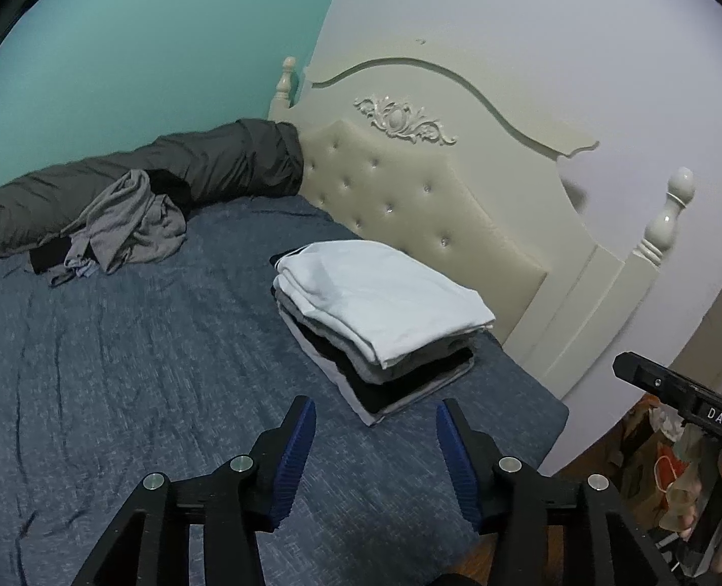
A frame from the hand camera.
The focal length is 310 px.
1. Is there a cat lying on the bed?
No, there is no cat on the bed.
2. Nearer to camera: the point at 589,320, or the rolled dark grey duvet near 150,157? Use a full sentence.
Of the point at 589,320 and the rolled dark grey duvet near 150,157, the camera is closer to the point at 589,320.
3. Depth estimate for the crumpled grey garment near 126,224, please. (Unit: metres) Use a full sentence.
From the lens, the crumpled grey garment near 126,224 is about 0.652 m away.
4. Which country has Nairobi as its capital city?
Nairobi is the capital of Kenya.
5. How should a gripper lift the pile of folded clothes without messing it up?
Support the pile from underneath and keep it level so the layers don't slide apart.
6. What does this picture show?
A robot gripper's black fingers reach over a bed with a dark blue-grey cover, a stack of folded clothes, a crumpled garment, a rolled duvet and an ornate cream headboard.
